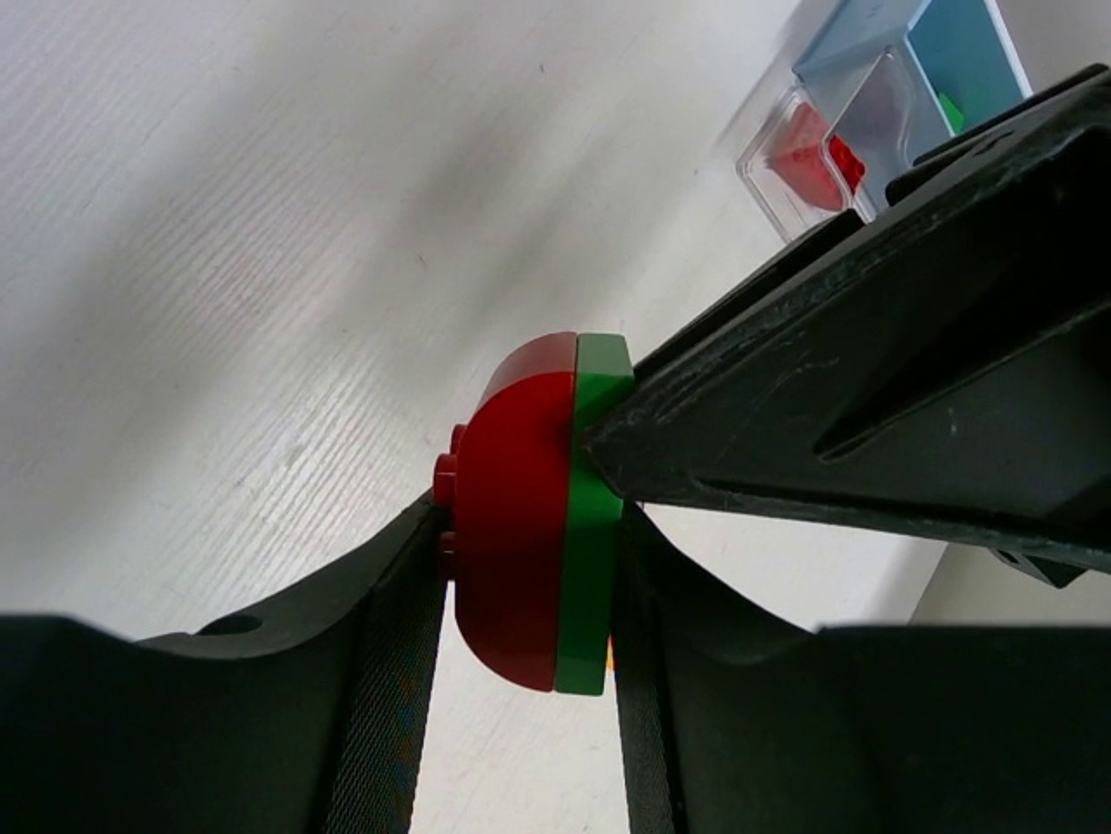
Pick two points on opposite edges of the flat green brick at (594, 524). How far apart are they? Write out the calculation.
Actual size: about 6.8 cm
Edge pixels: (583, 694), (608, 333)
Size in pixels = sqrt((608 - 583)^2 + (694 - 333)^2) = 362 px
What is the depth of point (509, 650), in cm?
12.4
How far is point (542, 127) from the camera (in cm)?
33.4
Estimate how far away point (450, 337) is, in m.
0.324
